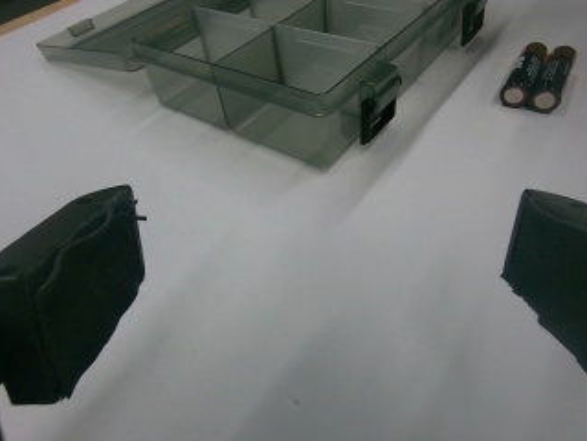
From the viewpoint of this photo, the spot at pixel [244, 173] is 19.7cm away.
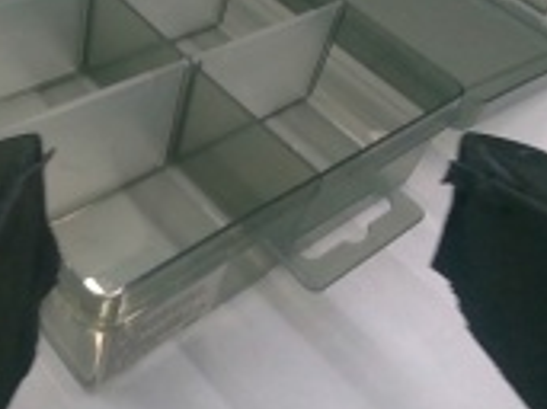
From the viewpoint of this photo, the spot at pixel [174, 129] is 19.6cm away.
